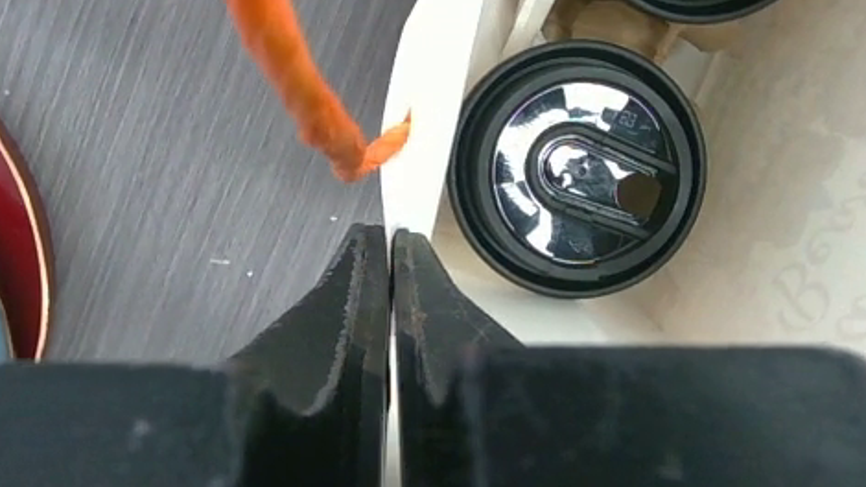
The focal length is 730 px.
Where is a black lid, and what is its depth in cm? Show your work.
Location: (577, 174)
Endpoints: (553, 296), (603, 44)
Apparent size = sqrt((603 - 553)^2 + (296 - 44)^2) = 257 px
Real size ≈ 8.5 cm
Distance = focal length * real size / apparent size = 730 * 8.5 / 257 = 24.1 cm
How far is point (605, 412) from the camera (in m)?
0.03
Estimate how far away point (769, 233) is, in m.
0.25
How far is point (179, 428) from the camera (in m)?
0.03
